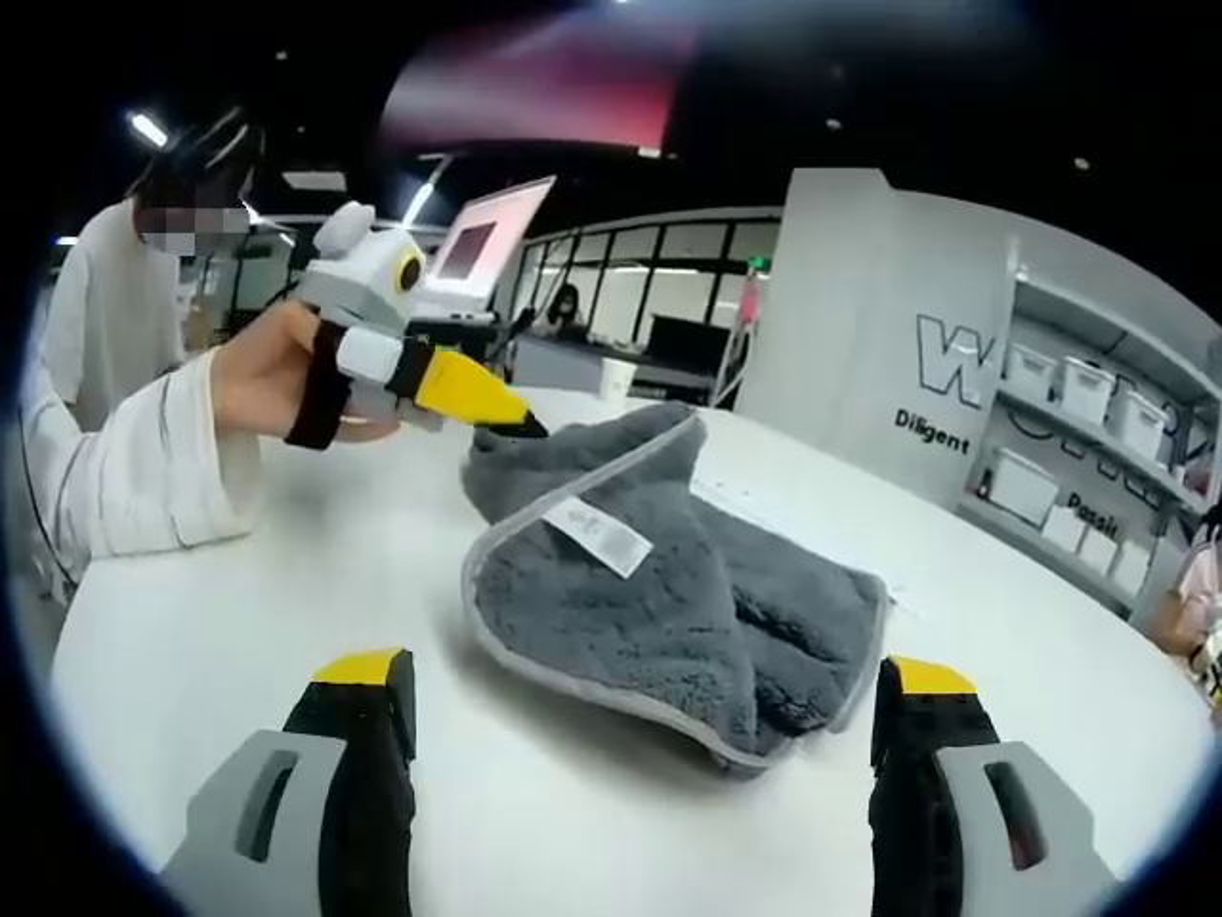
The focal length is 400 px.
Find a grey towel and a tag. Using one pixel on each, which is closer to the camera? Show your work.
Grey towel: at (739, 639), depth ≈ 15.9 cm
Tag: at (600, 533), depth ≈ 20.2 cm
Comparison: 15.9 < 20.2
Closer: grey towel
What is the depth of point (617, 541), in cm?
20.3
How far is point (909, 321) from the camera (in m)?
2.000
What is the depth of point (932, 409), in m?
1.970
